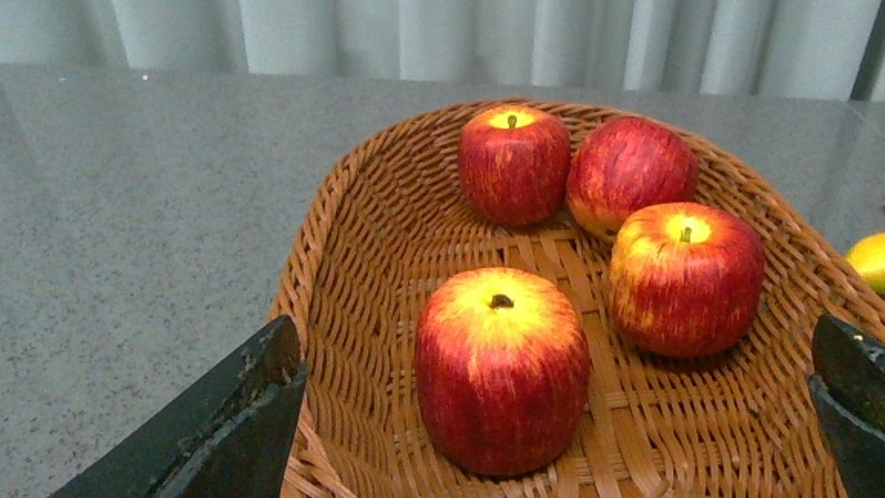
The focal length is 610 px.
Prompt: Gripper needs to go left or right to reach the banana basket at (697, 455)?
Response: right

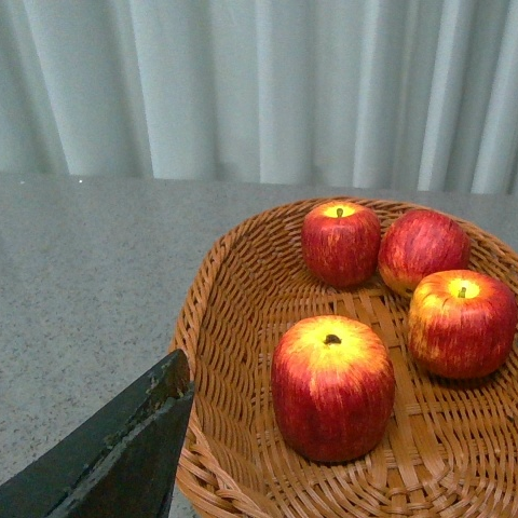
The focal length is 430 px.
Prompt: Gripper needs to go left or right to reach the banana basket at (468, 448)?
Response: right

